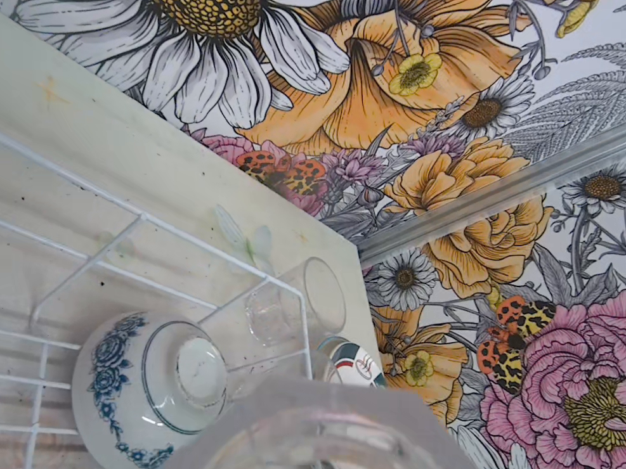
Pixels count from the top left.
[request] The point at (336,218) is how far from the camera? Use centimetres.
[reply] about 79.4 centimeters
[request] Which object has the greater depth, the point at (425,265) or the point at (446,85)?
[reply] the point at (425,265)
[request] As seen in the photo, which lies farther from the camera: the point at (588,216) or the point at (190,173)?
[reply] the point at (588,216)
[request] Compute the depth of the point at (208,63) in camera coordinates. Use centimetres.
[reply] about 47.0 centimeters
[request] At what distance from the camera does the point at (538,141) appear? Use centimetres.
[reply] about 69.2 centimeters
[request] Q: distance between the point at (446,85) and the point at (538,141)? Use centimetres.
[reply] about 23.7 centimeters
